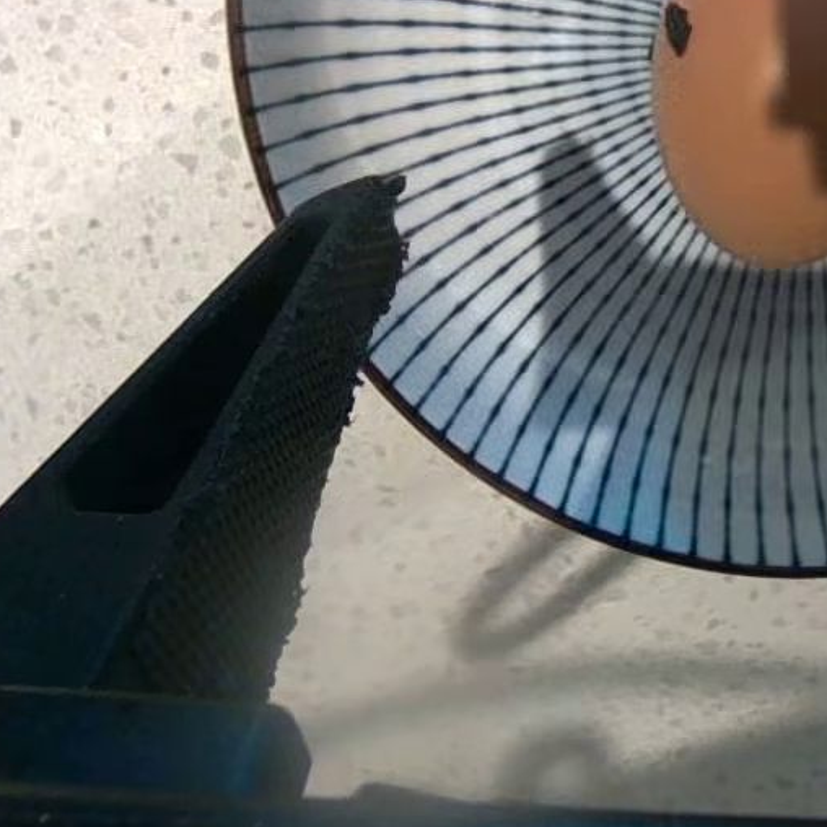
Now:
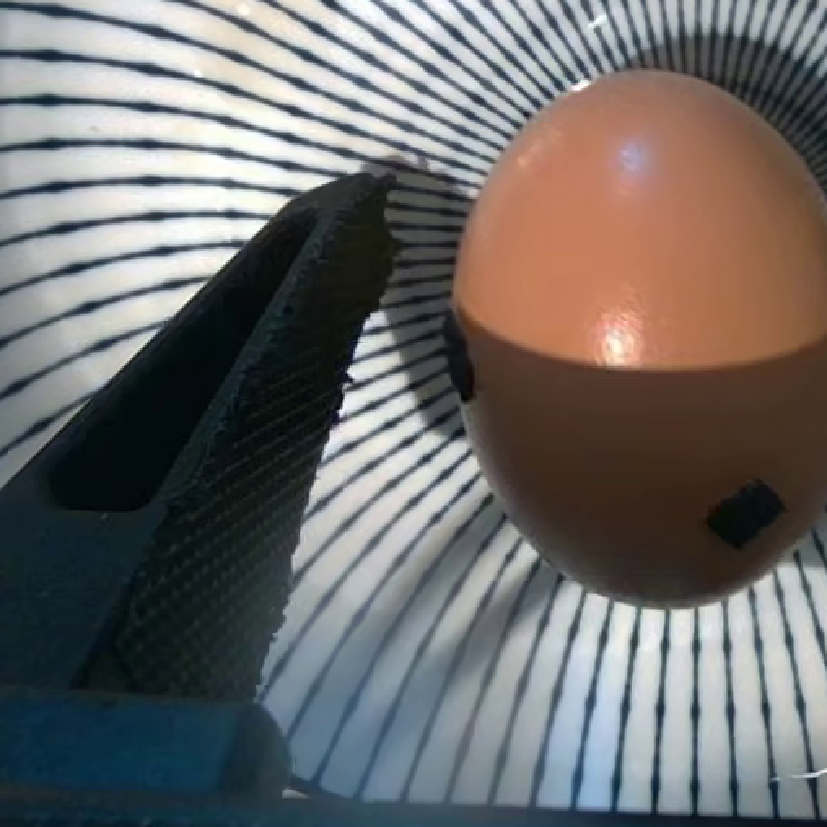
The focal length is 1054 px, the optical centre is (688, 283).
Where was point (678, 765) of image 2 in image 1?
[714, 488]
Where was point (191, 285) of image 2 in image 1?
[424, 22]
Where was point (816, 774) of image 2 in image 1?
[826, 497]
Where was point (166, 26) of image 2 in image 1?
out of view
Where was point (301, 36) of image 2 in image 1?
out of view
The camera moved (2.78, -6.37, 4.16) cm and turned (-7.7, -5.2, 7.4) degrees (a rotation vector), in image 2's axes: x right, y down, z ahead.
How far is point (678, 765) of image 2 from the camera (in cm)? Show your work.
Match in image 1: (714, 488)
Lens distortion: small
Corrected for the turn = (714, 488) rotated by (7.7, 5.2, -7.4) degrees = (826, 334)
Shift in y = 334 − 765 = -431 px
Pixels from centre = 334 − 283 = 51 px
Depth = (focal length × move down − pixels from centre × move ahead) / shift = (1054 × (-6.37) − 51 × 4.16) / (-431) = (-6713.98 − 212.16) / (-431) = -6926.14 / (-431) = 16.1 cm
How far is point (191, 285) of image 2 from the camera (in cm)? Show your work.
Match in image 1: (424, 22)
Lens distortion: small
Corrected for the turn = (424, 22) rotated by (7.7, 5.2, -7.4) degrees = (474, -96)
Shift in y = -96 − 285 = -381 px
Pixels from centre = -96 − 283 = -379 px
Depth = (focal length × move down − pixels from centre × move ahead) / shift = (1054 × (-6.37) − (-379) × 4.16) / (-381) = (-6713.98 − (-1576.64)) / (-381) = -5137.34 / (-381) = 13.5 cm
